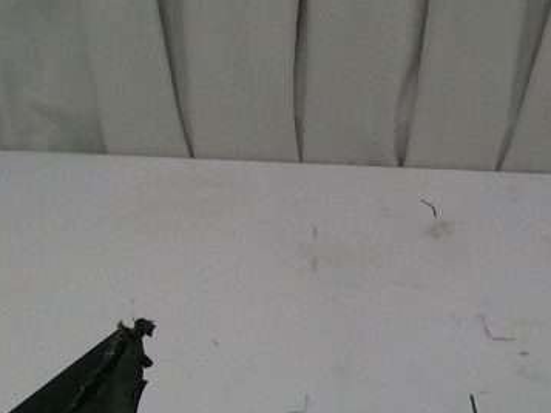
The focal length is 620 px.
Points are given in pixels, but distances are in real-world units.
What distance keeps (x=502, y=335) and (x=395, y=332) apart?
0.277ft

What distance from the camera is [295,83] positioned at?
65.9cm

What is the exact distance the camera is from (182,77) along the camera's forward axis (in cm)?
66.3

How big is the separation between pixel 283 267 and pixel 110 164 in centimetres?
27.5

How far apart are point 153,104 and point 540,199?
0.431 meters

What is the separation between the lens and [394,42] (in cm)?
60.5

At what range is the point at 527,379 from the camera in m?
0.430

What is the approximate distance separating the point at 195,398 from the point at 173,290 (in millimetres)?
121

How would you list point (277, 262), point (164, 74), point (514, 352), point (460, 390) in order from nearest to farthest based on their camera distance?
point (460, 390) < point (514, 352) < point (277, 262) < point (164, 74)

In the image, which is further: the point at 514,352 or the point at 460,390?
the point at 514,352

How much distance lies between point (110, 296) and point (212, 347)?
0.108 m

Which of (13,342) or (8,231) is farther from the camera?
(8,231)

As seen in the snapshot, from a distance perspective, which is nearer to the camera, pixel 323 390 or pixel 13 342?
pixel 323 390

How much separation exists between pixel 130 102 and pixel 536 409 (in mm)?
498

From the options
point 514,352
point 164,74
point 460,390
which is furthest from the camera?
point 164,74

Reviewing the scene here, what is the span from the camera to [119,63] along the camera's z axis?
0.647m

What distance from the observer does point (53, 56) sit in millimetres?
667

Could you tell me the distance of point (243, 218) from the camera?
0.619 meters

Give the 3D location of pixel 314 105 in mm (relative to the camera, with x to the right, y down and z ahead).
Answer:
(42, -109, 662)

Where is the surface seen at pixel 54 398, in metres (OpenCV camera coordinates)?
(-0.028, 0.025, 0.082)

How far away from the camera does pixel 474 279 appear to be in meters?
0.530

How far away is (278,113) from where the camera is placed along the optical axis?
673mm

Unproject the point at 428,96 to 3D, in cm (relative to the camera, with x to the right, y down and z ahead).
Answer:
(16.1, -11.6, 63.5)
